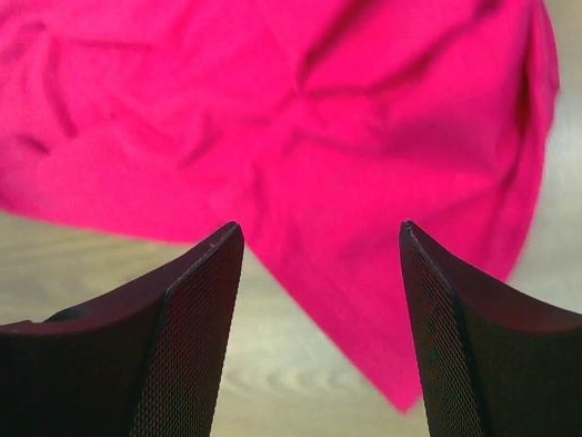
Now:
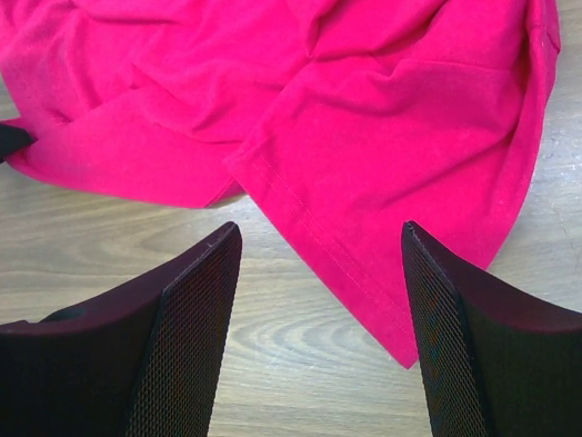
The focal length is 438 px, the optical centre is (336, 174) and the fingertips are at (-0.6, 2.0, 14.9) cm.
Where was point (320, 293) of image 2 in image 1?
[313, 336]
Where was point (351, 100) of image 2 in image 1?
[343, 140]
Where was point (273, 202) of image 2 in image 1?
[264, 242]
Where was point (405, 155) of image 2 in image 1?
[400, 196]
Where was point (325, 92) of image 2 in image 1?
[316, 132]
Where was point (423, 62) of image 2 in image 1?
[419, 104]
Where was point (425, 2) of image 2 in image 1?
[422, 42]
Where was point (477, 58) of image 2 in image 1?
[475, 102]
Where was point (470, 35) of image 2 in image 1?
[468, 78]
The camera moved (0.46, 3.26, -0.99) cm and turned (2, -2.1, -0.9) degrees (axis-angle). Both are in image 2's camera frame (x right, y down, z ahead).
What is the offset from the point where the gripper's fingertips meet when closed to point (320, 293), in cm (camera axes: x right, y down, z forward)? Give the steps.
Match in image 1: (313, 336)
Lens distortion: small
With the camera's turn undone = (313, 336) rotated by (-2, 2.1, 0.9) degrees = (326, 353)
Disparity in y = 353 - 293 = 60 px
Pixels from centre = 353 - 174 = 179 px
Depth = (focal length * move down - pixels from centre * move ahead) / disparity = (438 * 3.26 - 179 * (-0.99)) / 60 = (1427.88 - (-177.21)) / 60 = 1605.09 / 60 = 26.8 cm
Right of the camera = (x - centre x) * depth / focal length = (320 - 336) * 26.8 / 438 = -1.0 cm
Down from the camera = (y - centre y) * depth / focal length = (293 - 174) * 26.8 / 438 = 7.3 cm
Offset = (right, down, depth) - fingertips = (-1.0, 7.3, 26.8) - (-0.6, 2.0, 14.9) = (-0.4, 5.3, 11.9) cm
Between the fingers? no
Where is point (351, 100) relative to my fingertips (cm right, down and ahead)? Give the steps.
Match in image 1: (343, 140)
Lens distortion: small
With the camera's turn undone = (343, 140) rotated by (-2, 2.1, 0.9) degrees = (359, 156)
Disparity in y = 156 - 100 = 56 px
Pixels from centre = 156 - 174 = -18 px
Depth = (focal length * move down - pixels from centre * move ahead) / disparity = (438 * 3.26 - (-18) * (-0.99)) / 56 = (1427.88 - 17.82) / 56 = 1410.06 / 56 = 25.2 cm
Right of the camera = (x - centre x) * depth / focal length = (351 - 336) * 25.2 / 438 = 0.9 cm
Down from the camera = (y - centre y) * depth / focal length = (100 - 174) * 25.2 / 438 = -4.3 cm
Offset = (right, down, depth) - fingertips = (0.9, -4.3, 25.2) - (-0.6, 2.0, 14.9) = (1.5, -6.3, 10.3) cm
Between the fingers? no
